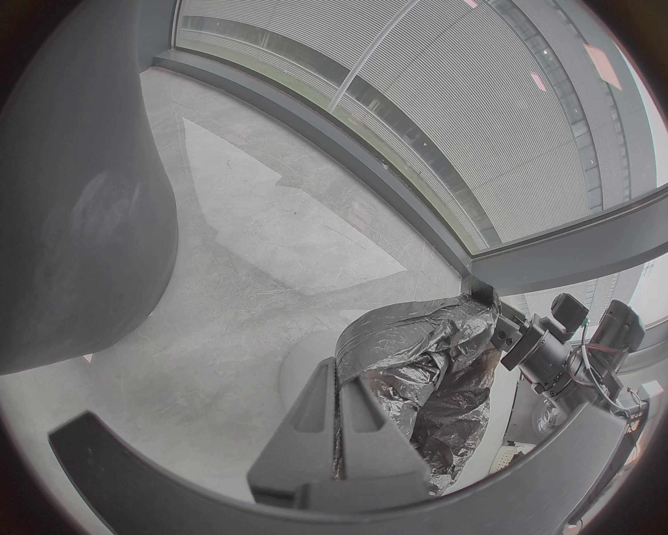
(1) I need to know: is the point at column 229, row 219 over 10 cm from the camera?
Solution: yes
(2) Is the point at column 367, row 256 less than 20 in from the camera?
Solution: yes
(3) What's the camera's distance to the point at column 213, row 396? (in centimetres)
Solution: 21.2 cm
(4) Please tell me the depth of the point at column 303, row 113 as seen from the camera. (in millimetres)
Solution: 337 mm
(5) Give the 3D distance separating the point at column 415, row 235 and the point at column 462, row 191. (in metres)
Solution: 0.193 m
